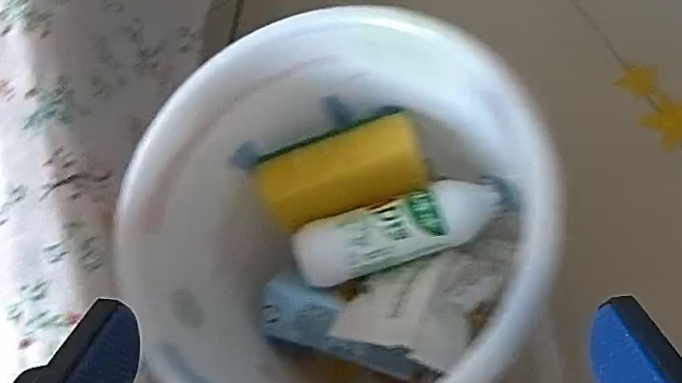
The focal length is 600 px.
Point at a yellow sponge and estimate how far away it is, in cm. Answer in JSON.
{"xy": [340, 172], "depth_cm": 31.1}
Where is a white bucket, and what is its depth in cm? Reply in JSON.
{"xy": [489, 80], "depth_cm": 22.6}
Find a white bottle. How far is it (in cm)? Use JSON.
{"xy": [393, 230], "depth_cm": 31.3}
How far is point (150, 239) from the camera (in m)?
0.256
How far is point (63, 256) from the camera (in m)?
0.234
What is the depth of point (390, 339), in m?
0.286
